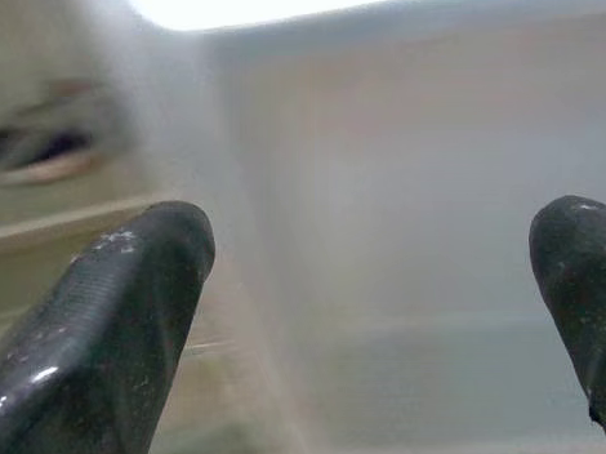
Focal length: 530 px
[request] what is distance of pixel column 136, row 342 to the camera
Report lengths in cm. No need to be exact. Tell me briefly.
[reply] 7 centimetres.
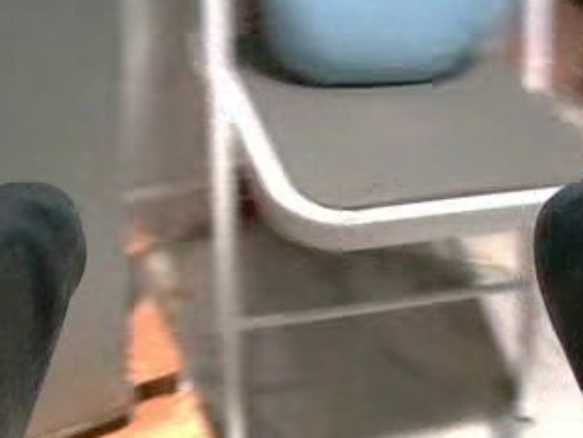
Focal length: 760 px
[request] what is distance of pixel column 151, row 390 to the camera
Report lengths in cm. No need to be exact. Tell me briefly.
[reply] 80 centimetres.
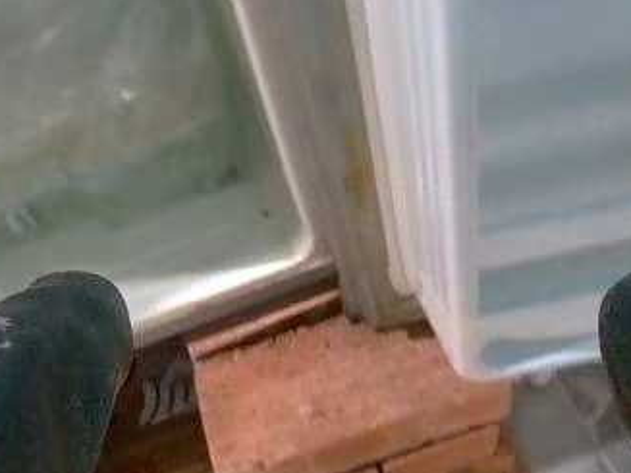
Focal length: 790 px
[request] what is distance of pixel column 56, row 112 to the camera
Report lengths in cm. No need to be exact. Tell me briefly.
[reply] 49 centimetres.
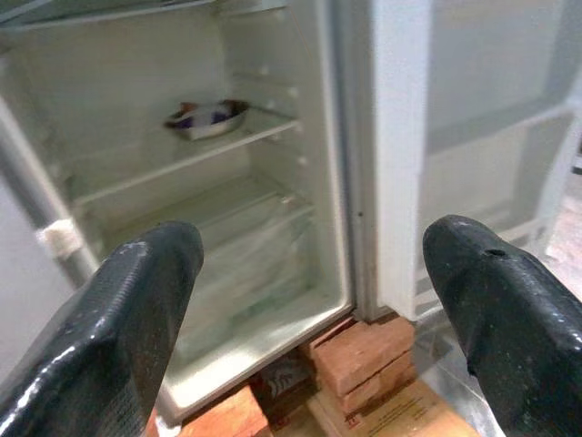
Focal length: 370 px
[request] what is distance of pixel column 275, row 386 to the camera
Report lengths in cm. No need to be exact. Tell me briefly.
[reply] 95 centimetres.
